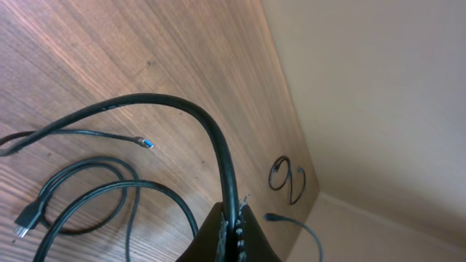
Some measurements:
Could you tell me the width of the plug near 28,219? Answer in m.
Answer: roughly 0.022 meters
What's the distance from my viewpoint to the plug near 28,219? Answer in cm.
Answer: The camera is 28.4 centimeters from the plug near 28,219.
